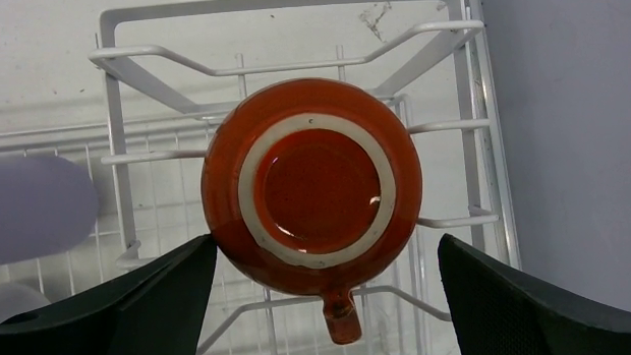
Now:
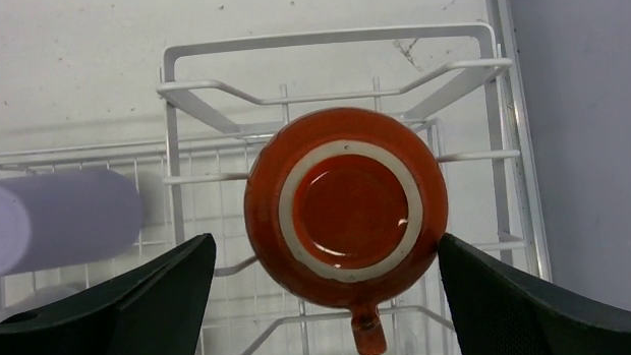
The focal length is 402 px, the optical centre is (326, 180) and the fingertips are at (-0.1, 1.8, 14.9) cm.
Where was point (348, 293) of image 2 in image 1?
[318, 279]
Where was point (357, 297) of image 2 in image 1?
[328, 284]
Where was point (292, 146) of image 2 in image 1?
[251, 122]
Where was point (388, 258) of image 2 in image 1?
[360, 241]
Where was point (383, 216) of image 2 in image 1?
[353, 195]
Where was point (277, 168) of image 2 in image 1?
[235, 146]
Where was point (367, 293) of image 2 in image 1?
[339, 279]
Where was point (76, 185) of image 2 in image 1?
[18, 174]
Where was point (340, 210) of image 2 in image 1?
[304, 191]
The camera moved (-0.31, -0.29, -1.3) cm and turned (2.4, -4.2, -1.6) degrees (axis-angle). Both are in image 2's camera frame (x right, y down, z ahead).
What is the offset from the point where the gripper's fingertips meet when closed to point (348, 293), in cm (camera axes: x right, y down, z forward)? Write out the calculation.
In image 1: (318, 279)
Lens distortion: small
Without the rotation = (318, 279) rotated by (-2.4, 4.2, 1.6) degrees = (345, 297)
Parallax in y = 297 - 293 = 4 px, too small to triangulate
Estimated depth: about 14.8 cm
Right of the camera = (x - centre x) * depth / focal length = (348 - 326) * 14.8 / 402 = 0.8 cm
Down from the camera = (y - centre y) * depth / focal length = (293 - 180) * 14.8 / 402 = 4.2 cm
From the fingertips = (right, down, depth) - fingertips = (0.8, 4.2, 14.8) - (-0.1, 1.8, 14.9) = (0.9, 2.4, -0.1) cm
If I closed now, would that point be between the fingertips? maybe
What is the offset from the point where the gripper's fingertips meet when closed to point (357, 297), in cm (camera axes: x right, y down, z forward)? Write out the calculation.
In image 1: (328, 284)
Lens distortion: small
Without the rotation = (328, 284) rotated by (-2.4, 4.2, 1.6) degrees = (355, 303)
Parallax in y = 303 - 297 = 6 px, too small to triangulate
Estimated depth: about 14.9 cm
Right of the camera = (x - centre x) * depth / focal length = (357 - 326) * 14.9 / 402 = 1.1 cm
Down from the camera = (y - centre y) * depth / focal length = (297 - 180) * 14.9 / 402 = 4.3 cm
From the fingertips = (right, down, depth) - fingertips = (1.1, 4.3, 14.9) - (-0.1, 1.8, 14.9) = (1.2, 2.5, 0.0) cm
If I closed now, would that point be between the fingertips? maybe
